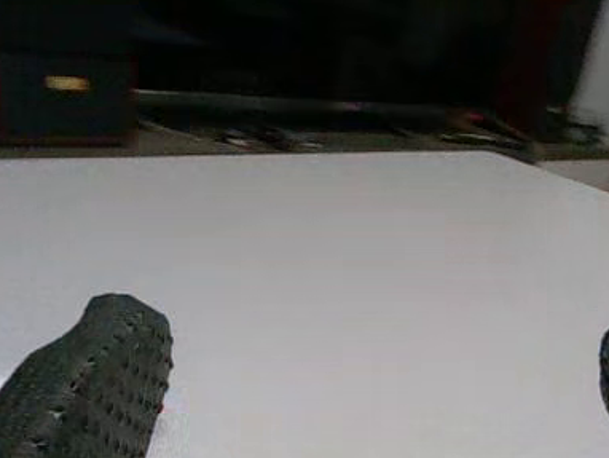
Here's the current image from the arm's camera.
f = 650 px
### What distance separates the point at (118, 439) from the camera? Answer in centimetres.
Approximately 8.2 cm.

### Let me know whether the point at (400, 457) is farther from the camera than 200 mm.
yes

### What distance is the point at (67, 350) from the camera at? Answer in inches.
The point at (67, 350) sits about 3.2 in away.

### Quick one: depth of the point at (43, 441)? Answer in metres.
That's 0.065 m.

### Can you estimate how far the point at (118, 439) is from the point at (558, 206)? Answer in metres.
About 0.898 m apart.

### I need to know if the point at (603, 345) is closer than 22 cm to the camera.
yes

